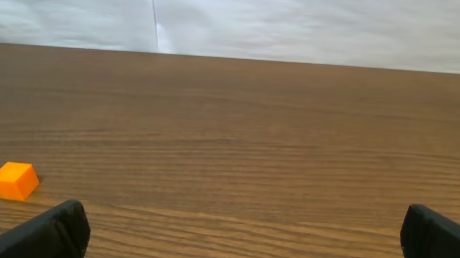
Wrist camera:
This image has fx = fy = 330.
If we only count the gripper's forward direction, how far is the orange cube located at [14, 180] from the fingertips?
0.168 m
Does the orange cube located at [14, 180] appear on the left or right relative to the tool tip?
left
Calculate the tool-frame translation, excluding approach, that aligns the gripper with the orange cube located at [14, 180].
left 0.221 m; down 0.123 m
